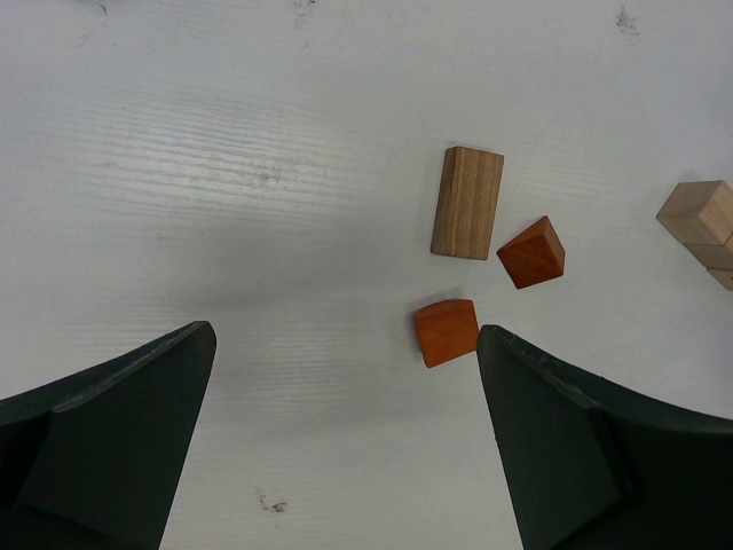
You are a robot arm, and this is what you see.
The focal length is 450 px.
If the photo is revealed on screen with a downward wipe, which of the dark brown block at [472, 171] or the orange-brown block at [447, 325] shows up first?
the dark brown block
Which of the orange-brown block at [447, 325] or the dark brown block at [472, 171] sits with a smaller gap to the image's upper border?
the dark brown block
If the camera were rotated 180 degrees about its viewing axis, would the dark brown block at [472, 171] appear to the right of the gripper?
no
